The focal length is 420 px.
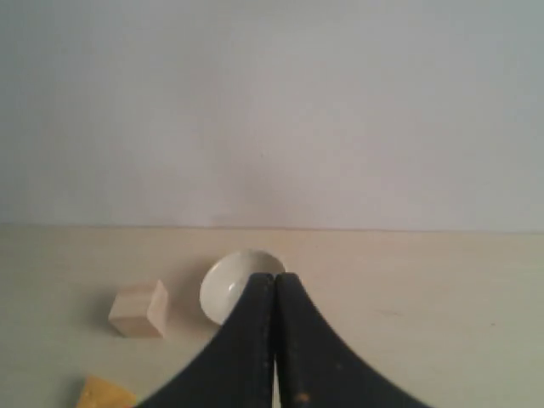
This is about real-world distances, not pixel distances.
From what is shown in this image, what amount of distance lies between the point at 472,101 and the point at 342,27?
6.44 inches

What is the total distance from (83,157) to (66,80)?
0.151 metres

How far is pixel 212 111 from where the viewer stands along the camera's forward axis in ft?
1.821

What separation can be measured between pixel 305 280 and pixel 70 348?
36.6 cm

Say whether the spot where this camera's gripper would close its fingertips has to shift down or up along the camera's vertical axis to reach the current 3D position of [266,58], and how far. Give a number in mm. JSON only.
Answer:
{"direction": "up", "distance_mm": 181}

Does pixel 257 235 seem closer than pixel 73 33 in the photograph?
No

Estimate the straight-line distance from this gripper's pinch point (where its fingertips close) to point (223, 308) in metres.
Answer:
0.494

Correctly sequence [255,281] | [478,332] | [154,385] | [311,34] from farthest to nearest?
1. [154,385]
2. [478,332]
3. [311,34]
4. [255,281]

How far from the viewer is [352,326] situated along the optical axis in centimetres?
55.2

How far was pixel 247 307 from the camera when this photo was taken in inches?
3.71

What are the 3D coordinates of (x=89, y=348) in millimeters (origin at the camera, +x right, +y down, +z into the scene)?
(-267, 238, 625)

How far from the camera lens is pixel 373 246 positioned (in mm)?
636

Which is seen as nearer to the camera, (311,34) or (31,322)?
(311,34)

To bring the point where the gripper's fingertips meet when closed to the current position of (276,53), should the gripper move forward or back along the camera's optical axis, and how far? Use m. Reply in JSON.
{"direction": "forward", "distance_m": 0.351}

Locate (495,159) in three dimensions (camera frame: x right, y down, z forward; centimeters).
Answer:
(27.0, -3.4, 50.8)

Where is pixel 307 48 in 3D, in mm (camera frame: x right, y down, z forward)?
(40, -151, 458)

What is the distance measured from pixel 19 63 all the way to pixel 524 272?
721mm

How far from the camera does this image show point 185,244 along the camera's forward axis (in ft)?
2.405

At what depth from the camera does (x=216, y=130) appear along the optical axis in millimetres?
577

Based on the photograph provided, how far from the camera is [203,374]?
69 millimetres

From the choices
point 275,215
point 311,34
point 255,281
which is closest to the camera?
point 255,281

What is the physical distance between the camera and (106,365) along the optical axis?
0.599m

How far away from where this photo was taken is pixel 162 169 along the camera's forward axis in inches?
26.09

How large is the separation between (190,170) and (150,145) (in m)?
0.070

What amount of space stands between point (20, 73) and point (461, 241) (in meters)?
0.660

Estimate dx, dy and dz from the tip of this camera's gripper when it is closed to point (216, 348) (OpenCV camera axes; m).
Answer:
(-0.012, -0.004, -0.041)

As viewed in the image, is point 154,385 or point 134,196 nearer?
point 154,385
